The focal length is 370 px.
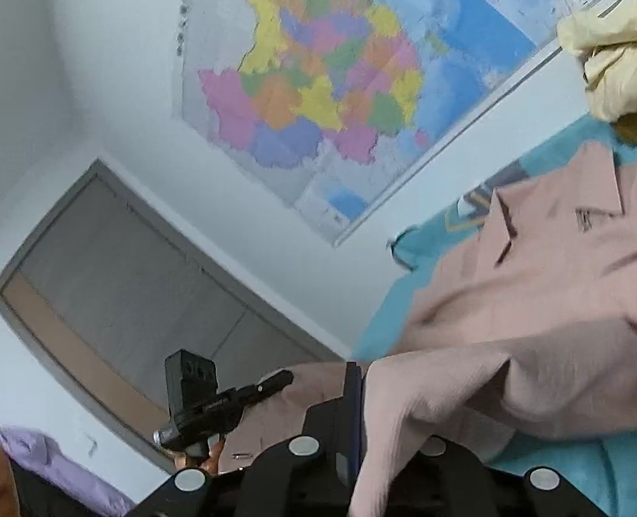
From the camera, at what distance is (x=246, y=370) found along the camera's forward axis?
1697 millimetres

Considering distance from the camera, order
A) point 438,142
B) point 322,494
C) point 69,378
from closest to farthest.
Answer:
point 322,494 → point 438,142 → point 69,378

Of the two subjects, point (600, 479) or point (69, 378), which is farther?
point (69, 378)

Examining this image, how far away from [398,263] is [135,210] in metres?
1.511

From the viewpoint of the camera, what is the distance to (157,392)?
1612 millimetres

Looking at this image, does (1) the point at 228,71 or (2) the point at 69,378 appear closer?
(1) the point at 228,71

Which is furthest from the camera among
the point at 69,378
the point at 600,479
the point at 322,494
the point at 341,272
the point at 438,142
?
the point at 69,378

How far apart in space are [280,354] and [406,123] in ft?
4.508

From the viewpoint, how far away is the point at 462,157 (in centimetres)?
59.4

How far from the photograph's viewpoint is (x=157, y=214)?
1.813 metres

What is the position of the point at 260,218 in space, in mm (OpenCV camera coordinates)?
(-203, -141, 1267)

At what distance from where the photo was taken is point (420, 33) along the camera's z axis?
18.06 inches

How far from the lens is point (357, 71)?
1.917ft

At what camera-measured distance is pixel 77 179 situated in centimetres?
176.1

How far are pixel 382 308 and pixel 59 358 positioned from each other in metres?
1.746

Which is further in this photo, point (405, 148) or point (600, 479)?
point (405, 148)

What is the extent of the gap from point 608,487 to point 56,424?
2.237 meters

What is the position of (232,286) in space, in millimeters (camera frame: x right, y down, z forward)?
(-423, 134, 1778)

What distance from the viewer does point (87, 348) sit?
1598 millimetres

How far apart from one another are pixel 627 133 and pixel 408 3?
34.5cm

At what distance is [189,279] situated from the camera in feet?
5.803

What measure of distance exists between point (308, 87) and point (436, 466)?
0.726 meters

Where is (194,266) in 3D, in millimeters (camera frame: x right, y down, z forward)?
(-630, 33, 1789)
